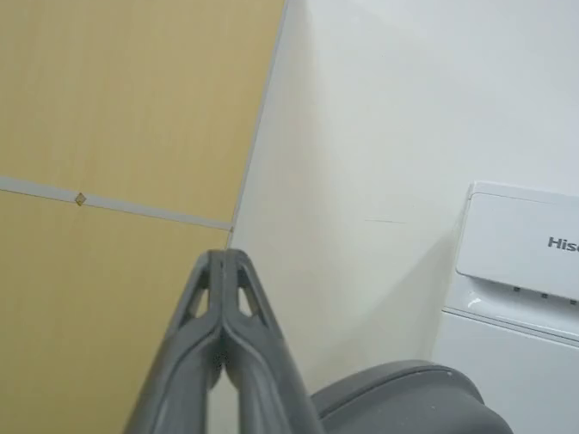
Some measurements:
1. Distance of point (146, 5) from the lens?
653 mm or so.
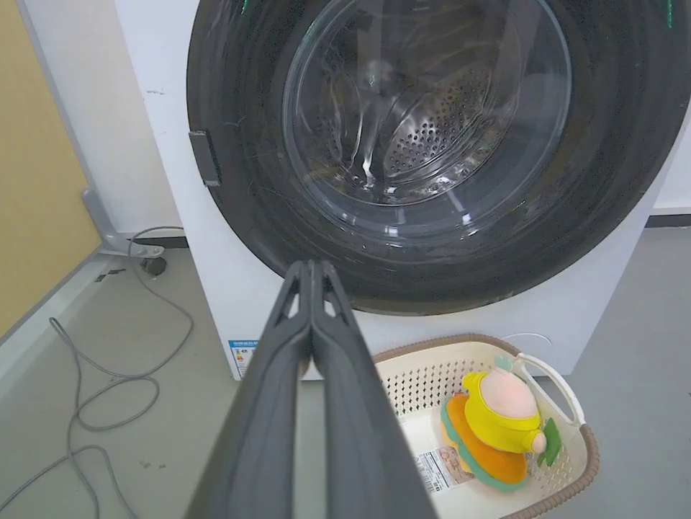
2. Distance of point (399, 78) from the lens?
407 mm or so.
